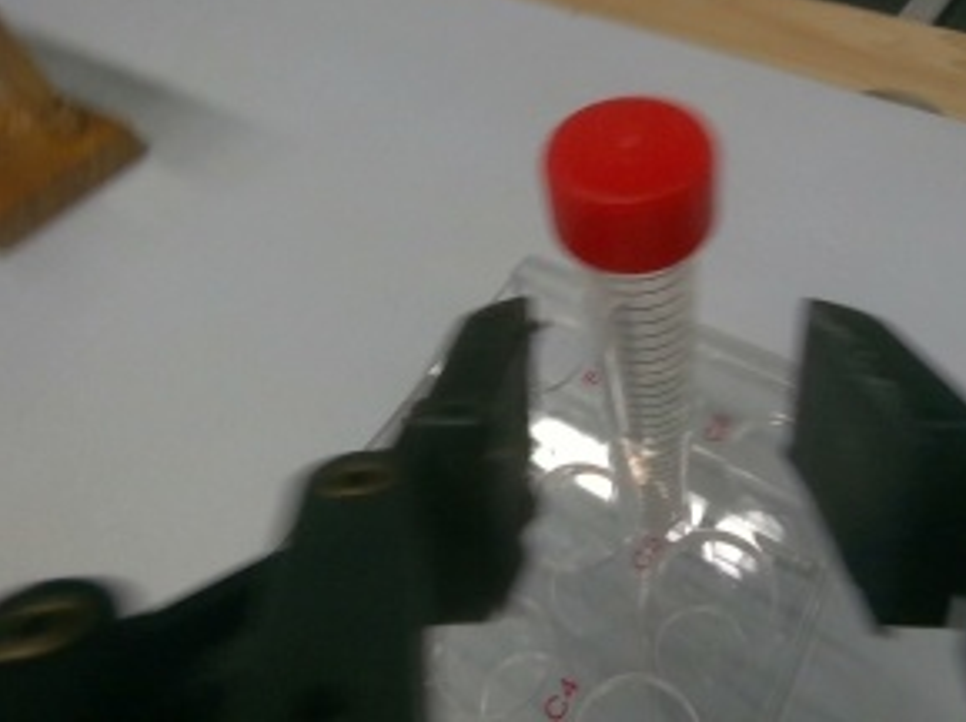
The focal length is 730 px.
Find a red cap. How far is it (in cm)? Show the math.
Pixel: (633, 145)
Opposite edges: (630, 98), (630, 272)
Span in the image = 272 − 98 = 174 px
True span ≈ 2.1 cm
Distance from the camera = focal length × true span / span in the image = 730 × 2.1 / 174 = 8.8 cm
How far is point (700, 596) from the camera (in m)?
0.174
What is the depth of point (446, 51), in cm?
33.3
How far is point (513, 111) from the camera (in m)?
0.301
